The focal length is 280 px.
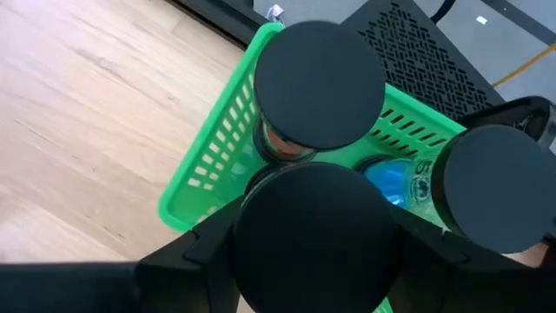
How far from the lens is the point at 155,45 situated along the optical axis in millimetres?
197

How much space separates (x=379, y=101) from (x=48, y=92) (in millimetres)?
210

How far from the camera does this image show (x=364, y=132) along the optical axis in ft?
0.314

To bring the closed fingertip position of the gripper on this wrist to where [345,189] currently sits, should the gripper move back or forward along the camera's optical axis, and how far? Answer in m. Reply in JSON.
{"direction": "back", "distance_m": 0.031}

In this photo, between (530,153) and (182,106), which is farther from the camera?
(182,106)

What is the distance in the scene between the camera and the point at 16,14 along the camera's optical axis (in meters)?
0.189

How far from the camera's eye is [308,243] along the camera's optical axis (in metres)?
0.077

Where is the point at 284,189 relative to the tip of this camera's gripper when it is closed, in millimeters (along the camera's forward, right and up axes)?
(-31, -9, 10)

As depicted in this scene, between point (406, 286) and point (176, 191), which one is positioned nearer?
point (406, 286)

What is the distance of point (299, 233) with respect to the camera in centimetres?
7.7

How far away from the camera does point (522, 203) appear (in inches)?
3.96

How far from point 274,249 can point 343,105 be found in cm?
5.2

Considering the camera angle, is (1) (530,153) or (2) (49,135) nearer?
(1) (530,153)

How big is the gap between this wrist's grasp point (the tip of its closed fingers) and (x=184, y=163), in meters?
0.062

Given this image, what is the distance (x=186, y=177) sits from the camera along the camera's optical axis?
0.135m

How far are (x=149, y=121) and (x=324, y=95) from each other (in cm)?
14.1

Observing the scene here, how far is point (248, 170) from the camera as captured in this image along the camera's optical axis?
19.0 cm

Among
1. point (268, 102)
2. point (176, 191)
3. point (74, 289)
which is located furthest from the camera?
point (176, 191)

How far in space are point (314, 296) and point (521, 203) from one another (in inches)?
3.32

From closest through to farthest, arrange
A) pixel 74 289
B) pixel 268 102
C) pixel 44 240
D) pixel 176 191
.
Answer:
pixel 74 289 < pixel 268 102 < pixel 176 191 < pixel 44 240

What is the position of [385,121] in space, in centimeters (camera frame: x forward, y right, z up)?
(17.3, 6.5, 2.3)

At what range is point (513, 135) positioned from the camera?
10.3 centimetres

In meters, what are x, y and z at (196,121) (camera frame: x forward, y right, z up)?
(0.194, -0.057, 0.025)

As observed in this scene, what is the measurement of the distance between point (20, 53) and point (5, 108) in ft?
0.125

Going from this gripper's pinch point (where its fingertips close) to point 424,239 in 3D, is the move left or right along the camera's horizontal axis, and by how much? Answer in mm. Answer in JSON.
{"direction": "right", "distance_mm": 25}

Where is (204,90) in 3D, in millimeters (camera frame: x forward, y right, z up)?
(197, -52, 47)

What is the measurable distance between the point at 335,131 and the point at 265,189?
0.033 meters
